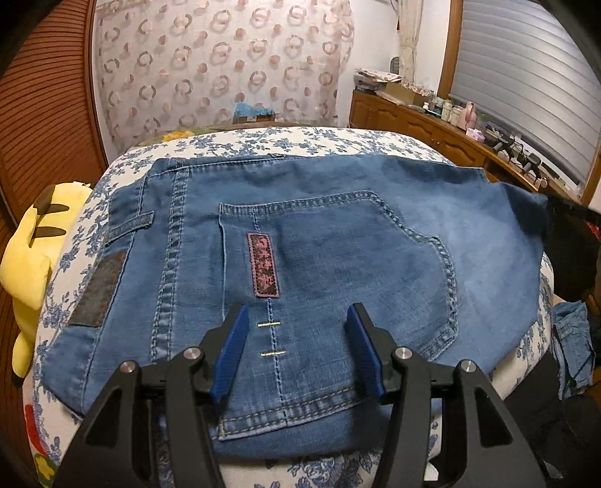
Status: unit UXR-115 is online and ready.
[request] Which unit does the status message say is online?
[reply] Unit UXR-115
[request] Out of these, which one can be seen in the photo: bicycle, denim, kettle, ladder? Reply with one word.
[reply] Denim
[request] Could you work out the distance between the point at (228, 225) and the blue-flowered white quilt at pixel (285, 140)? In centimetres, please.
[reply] 24.7
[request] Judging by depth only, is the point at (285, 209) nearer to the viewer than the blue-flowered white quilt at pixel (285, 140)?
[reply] Yes
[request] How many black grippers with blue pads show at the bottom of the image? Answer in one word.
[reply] Two
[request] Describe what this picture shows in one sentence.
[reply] Two black grippers with blue pads are in front of a piece of blue denim with patches, spread over a white cover with blue flowers in a room with wooden furniture.
